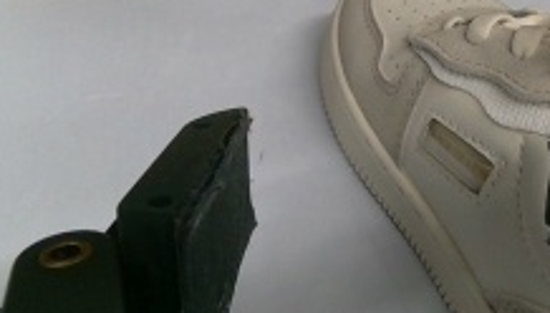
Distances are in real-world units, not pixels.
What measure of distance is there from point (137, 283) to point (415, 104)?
0.308 feet

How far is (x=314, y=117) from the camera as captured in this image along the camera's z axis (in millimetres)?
188

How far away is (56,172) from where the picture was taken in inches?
6.50

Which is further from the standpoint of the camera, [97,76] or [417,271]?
[97,76]

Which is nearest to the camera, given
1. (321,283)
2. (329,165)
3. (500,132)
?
(500,132)

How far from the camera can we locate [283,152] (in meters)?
0.178

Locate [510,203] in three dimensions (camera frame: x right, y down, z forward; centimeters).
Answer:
(5.0, 1.0, 11.0)

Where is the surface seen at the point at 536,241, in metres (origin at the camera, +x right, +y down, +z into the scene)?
(0.049, 0.016, 0.098)

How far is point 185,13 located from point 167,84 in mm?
35

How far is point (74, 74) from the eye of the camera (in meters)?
0.186

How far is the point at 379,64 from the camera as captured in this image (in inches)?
6.25

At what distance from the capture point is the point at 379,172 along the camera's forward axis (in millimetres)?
160

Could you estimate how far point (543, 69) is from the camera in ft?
0.400

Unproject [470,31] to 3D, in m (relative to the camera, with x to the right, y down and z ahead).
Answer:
(0.051, -0.033, 0.137)

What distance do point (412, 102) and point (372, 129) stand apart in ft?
0.064

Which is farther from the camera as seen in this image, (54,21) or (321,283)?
(54,21)

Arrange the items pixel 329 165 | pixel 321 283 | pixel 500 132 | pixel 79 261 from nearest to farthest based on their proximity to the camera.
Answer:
pixel 79 261
pixel 500 132
pixel 321 283
pixel 329 165

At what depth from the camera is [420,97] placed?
14.2 centimetres

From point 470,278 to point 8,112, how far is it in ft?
0.462

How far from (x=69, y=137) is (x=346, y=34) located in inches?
3.54

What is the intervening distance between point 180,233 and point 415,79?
94 mm

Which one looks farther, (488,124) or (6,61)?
(6,61)

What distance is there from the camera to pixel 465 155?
0.131m
